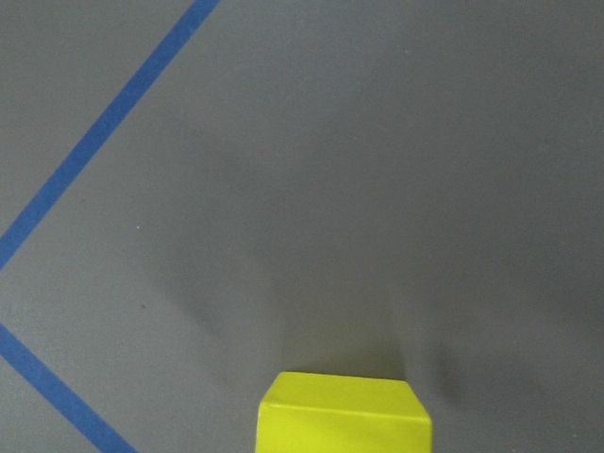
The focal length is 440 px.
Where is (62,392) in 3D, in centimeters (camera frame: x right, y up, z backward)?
(-10.3, -7.1, -18.9)

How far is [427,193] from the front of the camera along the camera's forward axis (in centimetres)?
18.6

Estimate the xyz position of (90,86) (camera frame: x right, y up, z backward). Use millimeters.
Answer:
(-99, 67, -205)

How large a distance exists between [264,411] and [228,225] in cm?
8.5

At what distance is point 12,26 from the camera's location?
8.36 inches

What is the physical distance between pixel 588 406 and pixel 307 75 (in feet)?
0.59

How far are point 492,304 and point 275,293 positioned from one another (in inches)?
3.52

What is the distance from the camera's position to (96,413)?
0.19 metres

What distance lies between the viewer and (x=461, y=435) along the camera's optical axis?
0.570 feet

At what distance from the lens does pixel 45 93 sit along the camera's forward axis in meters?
0.21

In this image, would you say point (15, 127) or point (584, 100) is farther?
point (15, 127)

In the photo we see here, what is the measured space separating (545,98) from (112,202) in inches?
7.66

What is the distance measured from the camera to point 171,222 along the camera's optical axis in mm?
194

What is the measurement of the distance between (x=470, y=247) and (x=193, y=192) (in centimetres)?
12.1

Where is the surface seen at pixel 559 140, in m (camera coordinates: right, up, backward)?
(0.108, 0.037, -0.184)

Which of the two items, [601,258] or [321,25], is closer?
[601,258]

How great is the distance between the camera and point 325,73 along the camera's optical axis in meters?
0.20

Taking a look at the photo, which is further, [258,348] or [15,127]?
[15,127]

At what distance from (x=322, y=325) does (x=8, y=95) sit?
0.18m

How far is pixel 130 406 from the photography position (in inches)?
7.32

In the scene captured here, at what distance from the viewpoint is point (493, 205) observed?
7.21 inches
